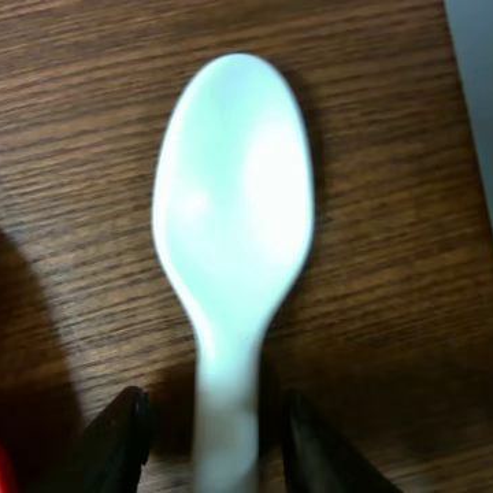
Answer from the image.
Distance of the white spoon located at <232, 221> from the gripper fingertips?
4 cm
